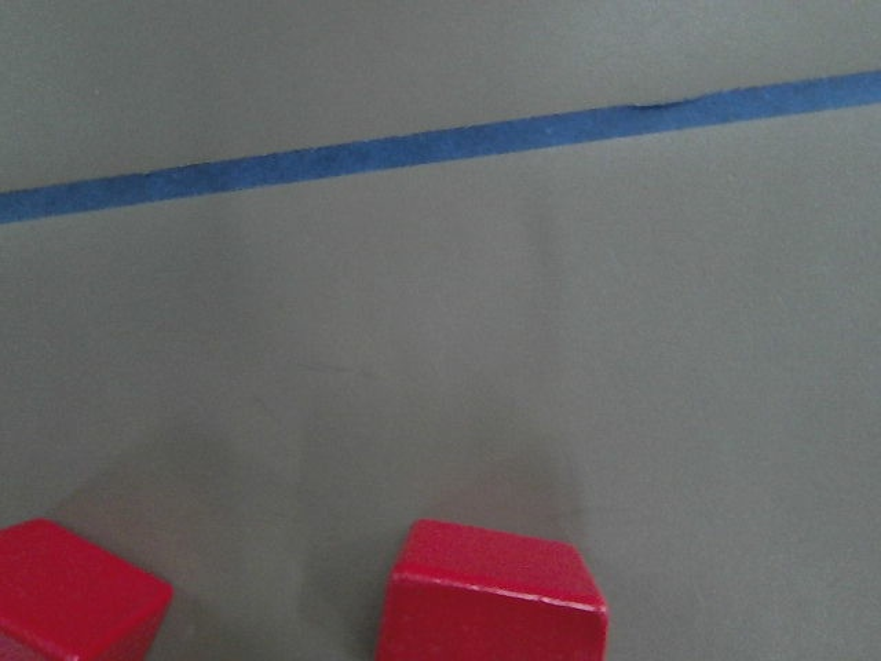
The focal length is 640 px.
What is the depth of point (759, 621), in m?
0.19
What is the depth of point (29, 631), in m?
0.15
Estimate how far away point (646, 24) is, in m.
0.20
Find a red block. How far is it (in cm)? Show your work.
Position in the image: (475, 592)
Edge pixels: (387, 590), (598, 590)
Size in the image = 598 - 387 = 211 px
True size: about 5.1 cm
Depth = focal length * true size / size in the image = 640 * 5.1 / 211 = 15.5 cm
